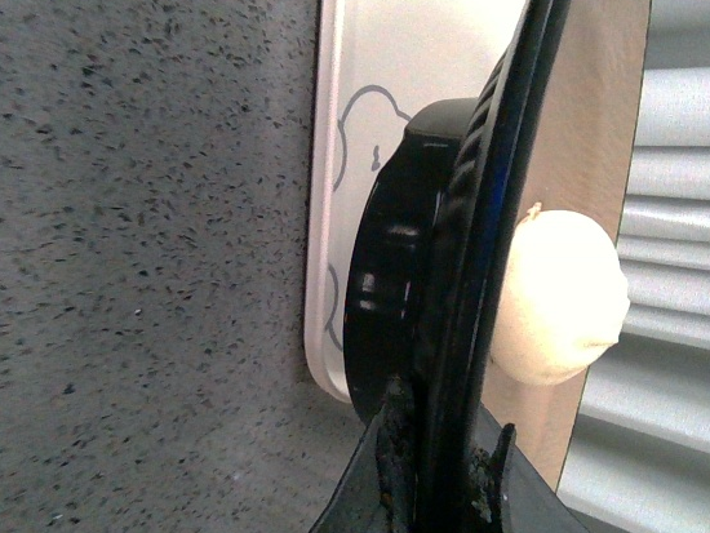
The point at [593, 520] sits 48.1cm from the camera.
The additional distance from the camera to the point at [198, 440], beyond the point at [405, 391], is 7.5cm.
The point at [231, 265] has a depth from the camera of 16.8cm.
